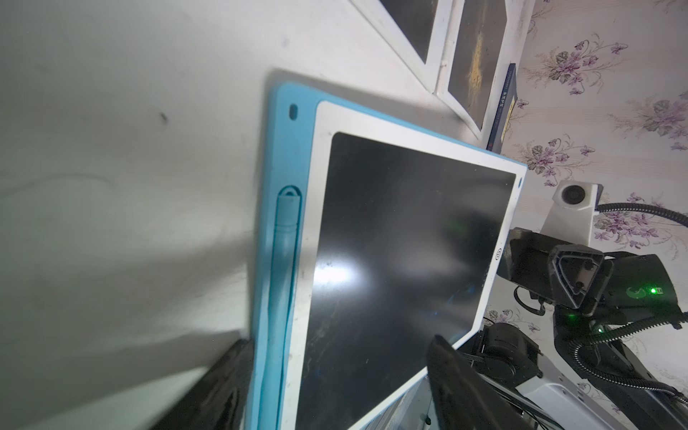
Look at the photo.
- How far away from the viewer does the blue stylus seen at (x=285, y=260) sit?
- 0.09 m
- Kindly provide the distance between the blue stylus seen at (x=285, y=260) and the spot at (x=330, y=264).
- 0.02 m
- what is distance of the spot at (x=229, y=402) to the camera
- 0.08 m
